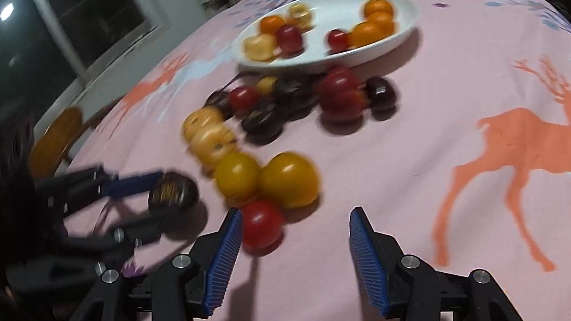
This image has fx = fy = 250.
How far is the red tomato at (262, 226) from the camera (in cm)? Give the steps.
Real size ≈ 3.0 cm
Edge pixels: (261, 199), (264, 248)
Size in pixels = sqrt((264 - 261)^2 + (248 - 199)^2) = 49 px
Depth = focal length * real size / size in pixels = 250 * 3.0 / 49 = 15.3 cm
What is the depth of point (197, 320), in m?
0.12
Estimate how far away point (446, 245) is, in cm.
11.5
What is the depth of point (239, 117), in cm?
25.7
